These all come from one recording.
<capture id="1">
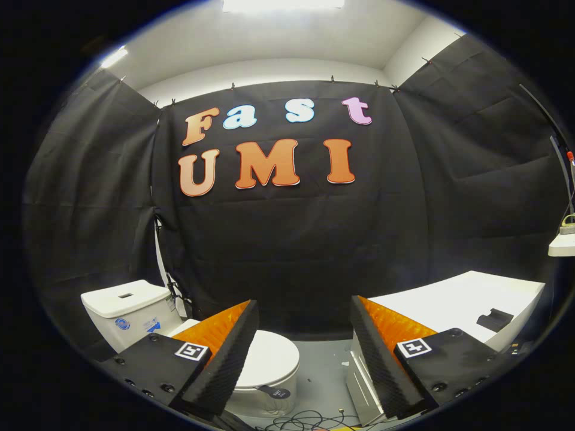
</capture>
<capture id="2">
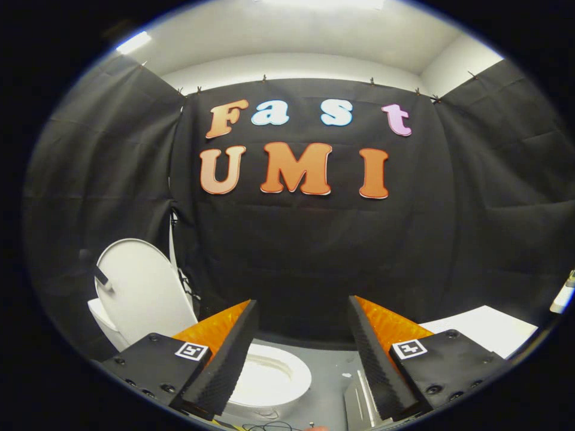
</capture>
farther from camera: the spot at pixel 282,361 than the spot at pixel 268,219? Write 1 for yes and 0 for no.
0
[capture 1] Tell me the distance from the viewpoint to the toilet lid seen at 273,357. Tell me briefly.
About 448 mm.
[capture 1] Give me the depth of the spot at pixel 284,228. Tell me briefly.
About 1140 mm from the camera.
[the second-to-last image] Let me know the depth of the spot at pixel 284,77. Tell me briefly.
The depth is 1253 mm.
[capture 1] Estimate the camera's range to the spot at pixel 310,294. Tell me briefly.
Close to 1139 mm.
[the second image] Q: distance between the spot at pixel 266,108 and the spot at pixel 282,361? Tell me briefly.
Looks like 1574 mm.
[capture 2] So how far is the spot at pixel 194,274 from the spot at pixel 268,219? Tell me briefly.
Somewhere around 850 mm.
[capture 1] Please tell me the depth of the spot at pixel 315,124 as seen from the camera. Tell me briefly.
I'd say 1145 mm.
